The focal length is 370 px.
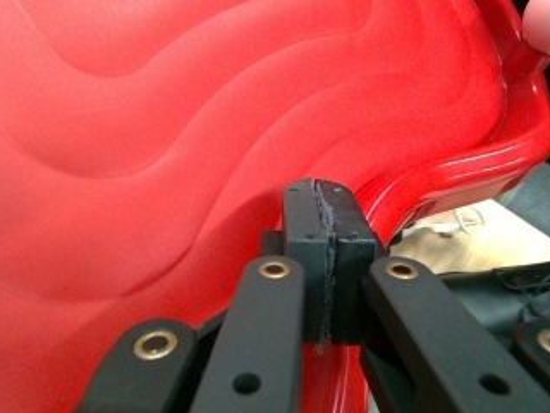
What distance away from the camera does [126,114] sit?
0.333ft

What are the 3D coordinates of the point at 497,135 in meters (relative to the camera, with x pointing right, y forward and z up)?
(0.098, 0.163, 0.031)

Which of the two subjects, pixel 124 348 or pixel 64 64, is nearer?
pixel 124 348

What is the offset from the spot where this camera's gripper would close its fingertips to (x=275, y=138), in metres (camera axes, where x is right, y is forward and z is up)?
(-0.010, 0.010, 0.024)

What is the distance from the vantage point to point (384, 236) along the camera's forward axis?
0.106 metres

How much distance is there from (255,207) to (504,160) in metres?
0.096

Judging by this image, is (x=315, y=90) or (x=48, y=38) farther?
(x=315, y=90)

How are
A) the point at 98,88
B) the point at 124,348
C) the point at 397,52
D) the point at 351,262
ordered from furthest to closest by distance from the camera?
1. the point at 397,52
2. the point at 98,88
3. the point at 351,262
4. the point at 124,348

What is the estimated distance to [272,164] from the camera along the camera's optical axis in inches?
4.63

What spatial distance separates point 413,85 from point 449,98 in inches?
0.79

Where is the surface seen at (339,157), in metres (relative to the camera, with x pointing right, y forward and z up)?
(0.023, 0.130, 0.017)

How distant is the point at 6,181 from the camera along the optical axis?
3.42 inches

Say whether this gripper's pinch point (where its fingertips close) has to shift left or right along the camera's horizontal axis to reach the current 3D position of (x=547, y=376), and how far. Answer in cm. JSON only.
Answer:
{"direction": "right", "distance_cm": 2.7}

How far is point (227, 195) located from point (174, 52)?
1.78 inches

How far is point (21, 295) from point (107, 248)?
0.021 metres

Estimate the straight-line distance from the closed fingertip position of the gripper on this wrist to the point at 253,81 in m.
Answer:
0.047

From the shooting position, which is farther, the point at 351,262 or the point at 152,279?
the point at 152,279

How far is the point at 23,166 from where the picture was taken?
3.51 inches

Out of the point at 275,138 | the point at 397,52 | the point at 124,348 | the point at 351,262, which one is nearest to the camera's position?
the point at 124,348

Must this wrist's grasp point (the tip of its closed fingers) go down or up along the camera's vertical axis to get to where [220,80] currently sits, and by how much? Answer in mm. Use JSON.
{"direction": "up", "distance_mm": 41}

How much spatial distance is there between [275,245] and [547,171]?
178.7cm

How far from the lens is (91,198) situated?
9.6 centimetres

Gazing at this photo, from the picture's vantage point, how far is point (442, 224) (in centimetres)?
43.9

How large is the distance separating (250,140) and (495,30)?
5.61 inches

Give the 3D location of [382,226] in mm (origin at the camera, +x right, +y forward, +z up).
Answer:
(31, 108, -6)

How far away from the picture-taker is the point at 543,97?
0.164 meters

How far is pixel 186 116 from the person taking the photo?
11.0cm
